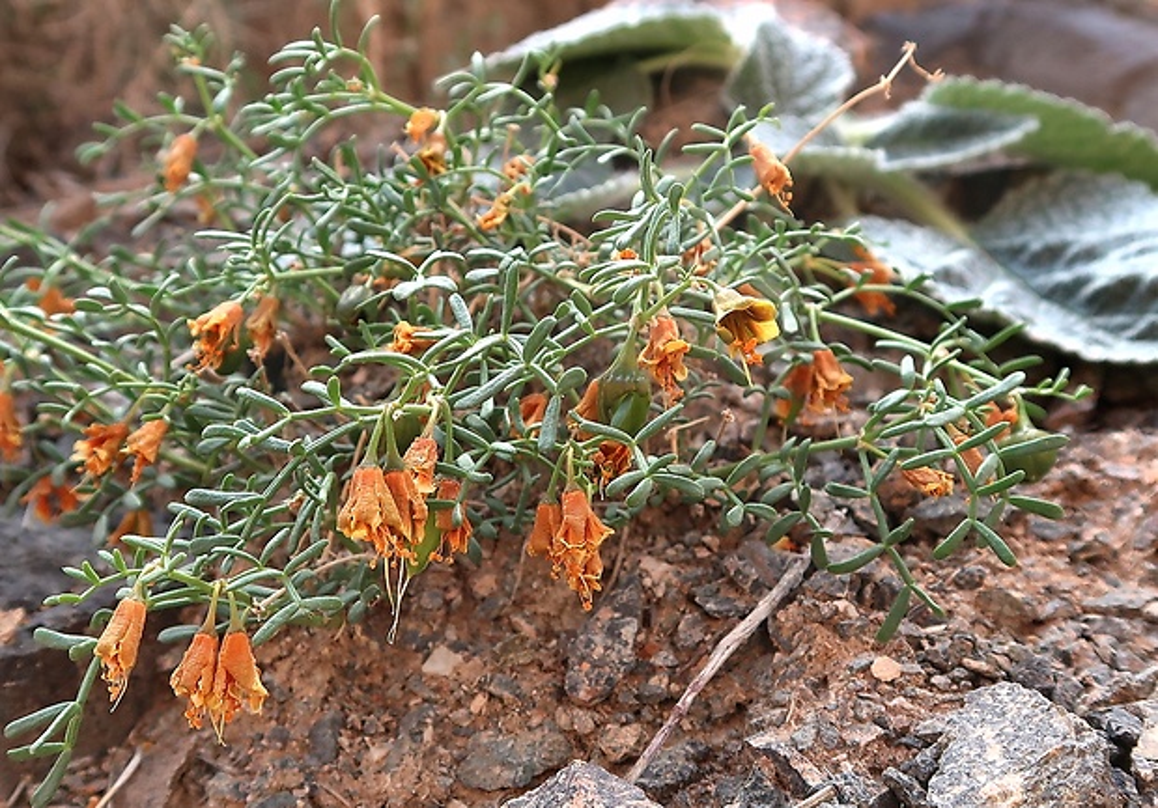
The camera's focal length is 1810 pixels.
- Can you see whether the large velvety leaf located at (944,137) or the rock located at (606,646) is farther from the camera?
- The large velvety leaf.
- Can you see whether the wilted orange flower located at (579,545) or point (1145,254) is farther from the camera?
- Point (1145,254).
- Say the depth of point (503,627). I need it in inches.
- 13.0 in.
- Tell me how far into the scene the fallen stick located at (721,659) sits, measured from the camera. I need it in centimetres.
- 31.2 cm.
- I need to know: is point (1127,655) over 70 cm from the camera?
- No.
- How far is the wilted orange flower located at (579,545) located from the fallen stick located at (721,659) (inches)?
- 1.7 in.
